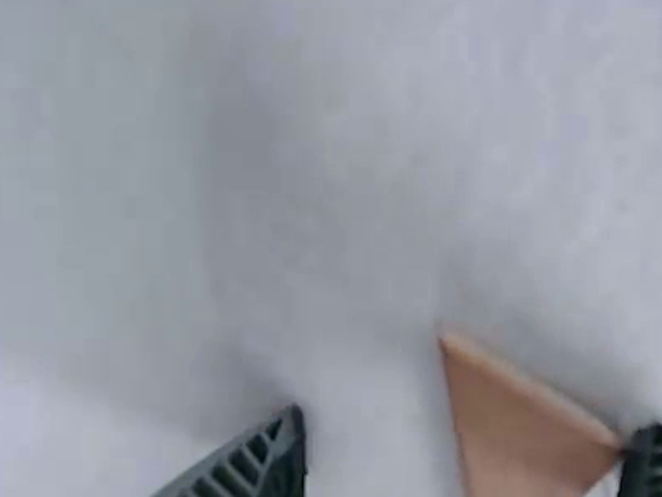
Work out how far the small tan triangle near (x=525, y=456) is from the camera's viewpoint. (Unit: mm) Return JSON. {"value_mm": 109}
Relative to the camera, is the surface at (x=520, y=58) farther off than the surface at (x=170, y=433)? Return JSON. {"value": false}
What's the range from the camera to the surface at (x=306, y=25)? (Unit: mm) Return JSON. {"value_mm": 91}
